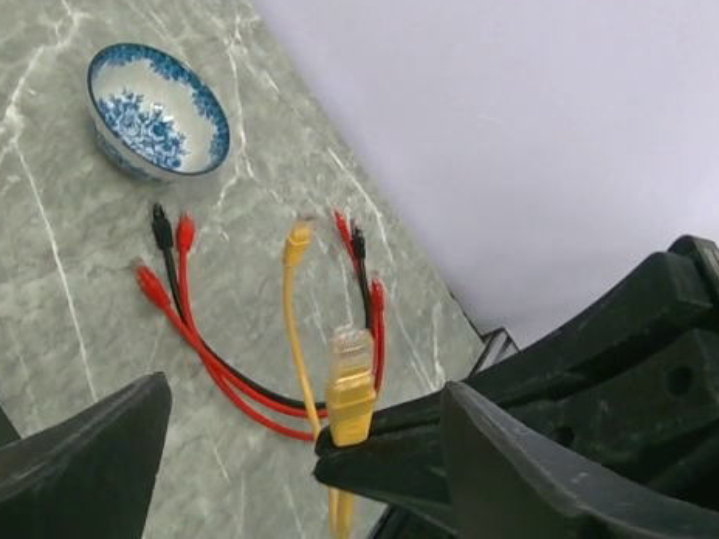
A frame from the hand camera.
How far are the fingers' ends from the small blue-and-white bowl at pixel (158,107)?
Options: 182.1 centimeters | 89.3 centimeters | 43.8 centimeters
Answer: 43.8 centimeters
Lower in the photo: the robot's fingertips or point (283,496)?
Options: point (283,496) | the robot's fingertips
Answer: point (283,496)
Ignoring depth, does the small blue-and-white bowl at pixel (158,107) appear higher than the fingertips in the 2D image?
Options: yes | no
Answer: yes
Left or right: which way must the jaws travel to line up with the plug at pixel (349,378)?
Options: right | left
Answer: right
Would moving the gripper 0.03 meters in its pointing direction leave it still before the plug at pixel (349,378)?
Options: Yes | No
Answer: No
